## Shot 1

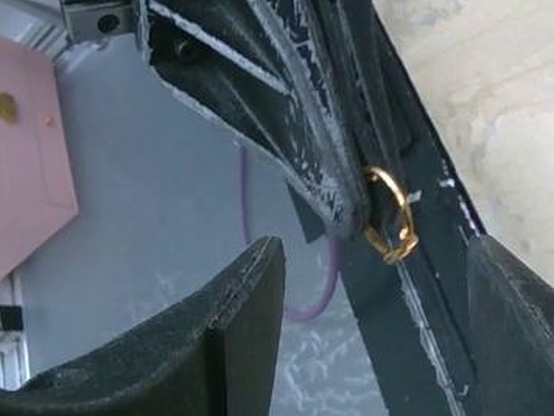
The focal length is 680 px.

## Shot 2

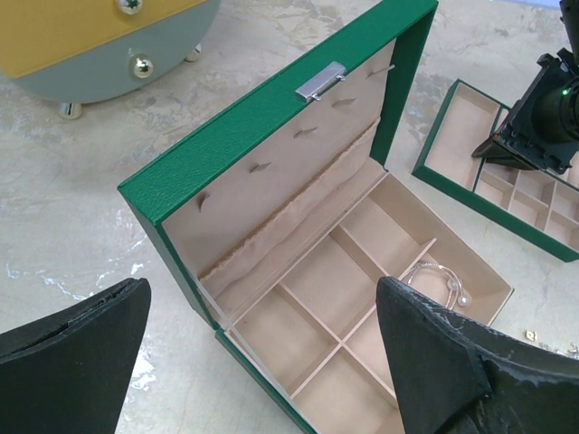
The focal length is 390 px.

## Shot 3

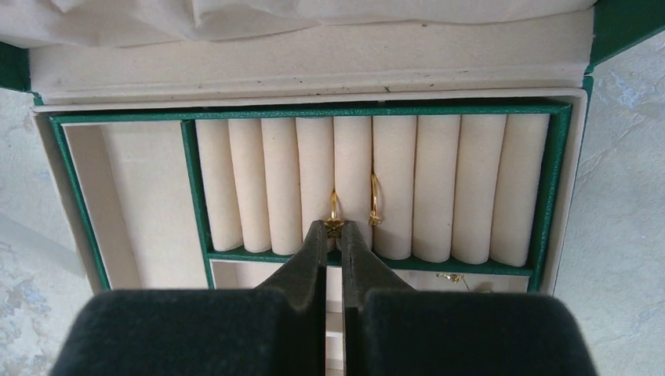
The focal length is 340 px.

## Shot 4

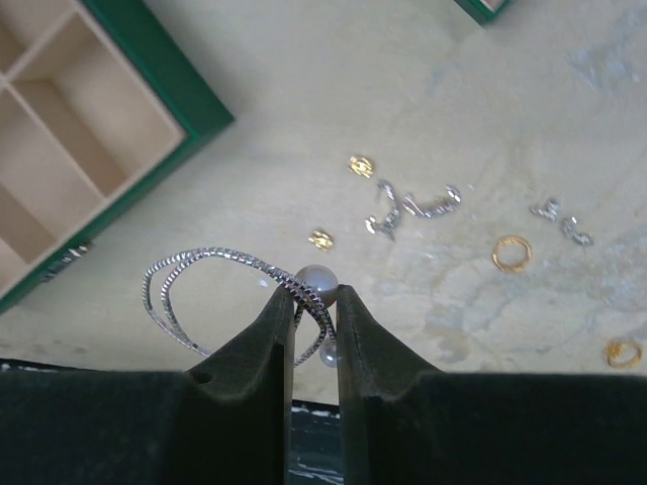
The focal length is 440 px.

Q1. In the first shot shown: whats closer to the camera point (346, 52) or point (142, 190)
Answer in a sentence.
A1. The nearer one is point (346, 52).

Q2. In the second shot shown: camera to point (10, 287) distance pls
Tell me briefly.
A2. Estimated at 34.1 cm.

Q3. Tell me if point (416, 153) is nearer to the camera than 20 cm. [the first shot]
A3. no

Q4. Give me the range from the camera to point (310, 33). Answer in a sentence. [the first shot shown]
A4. I'd say 14.8 cm.

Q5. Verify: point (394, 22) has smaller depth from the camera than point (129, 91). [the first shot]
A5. yes

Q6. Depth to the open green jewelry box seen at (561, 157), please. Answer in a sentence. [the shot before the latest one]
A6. It's about 12.1 cm away.

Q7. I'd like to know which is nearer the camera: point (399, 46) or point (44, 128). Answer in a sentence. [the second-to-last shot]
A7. Point (399, 46) is the nearer one.

